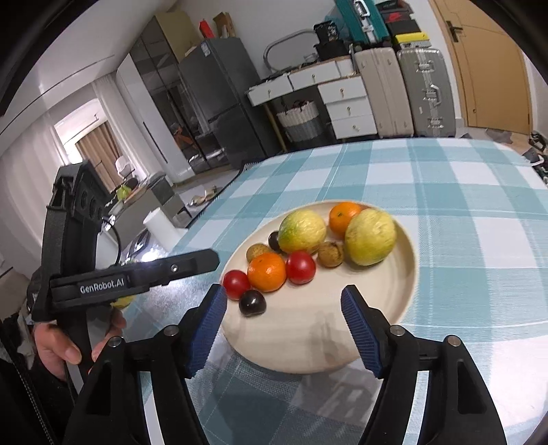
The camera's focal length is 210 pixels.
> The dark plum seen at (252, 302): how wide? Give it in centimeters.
2.6 centimeters.
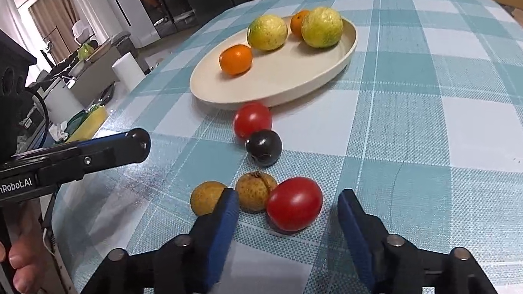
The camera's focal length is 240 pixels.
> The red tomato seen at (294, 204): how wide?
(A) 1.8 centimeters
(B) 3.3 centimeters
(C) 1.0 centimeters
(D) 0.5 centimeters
B
